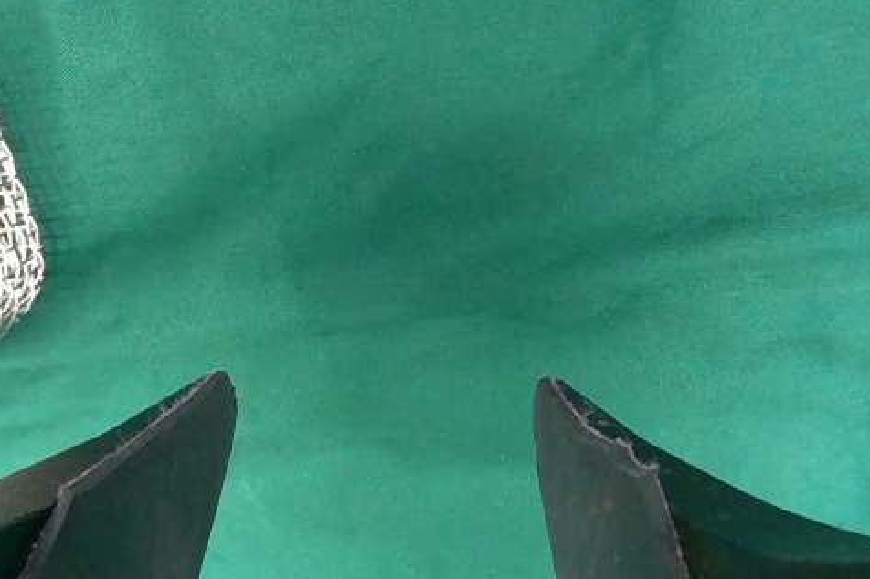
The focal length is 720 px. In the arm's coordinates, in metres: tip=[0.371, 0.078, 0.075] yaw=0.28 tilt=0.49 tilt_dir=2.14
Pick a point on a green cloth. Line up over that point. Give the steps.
Green cloth: at (388, 141)
Spot straight below the gripper: (422, 285)
Error right in the picture: about -0.009 m
Error up in the picture: about 0.041 m
Picture right, in the arm's axes = (cos(yaw), sin(yaw)) = (cos(0.28), sin(0.28)) = (0.961, 0.276)
Picture up, in the arm's axes = (-sin(yaw), cos(yaw)) = (-0.276, 0.961)
Move = error right * picture right + error up * picture up = -0.009 * (0.961, 0.276) + 0.041 * (-0.276, 0.961) = (-0.020, 0.037) m
Target = tip + move = (0.371, 0.078) + (-0.020, 0.037) = (0.351, 0.115) m
Length of the move = sqrt((-0.020)^2 + 0.037^2) = 0.042 m
Lined up before the move (within 0.02 m)? 0.042 >= 0.02, so no
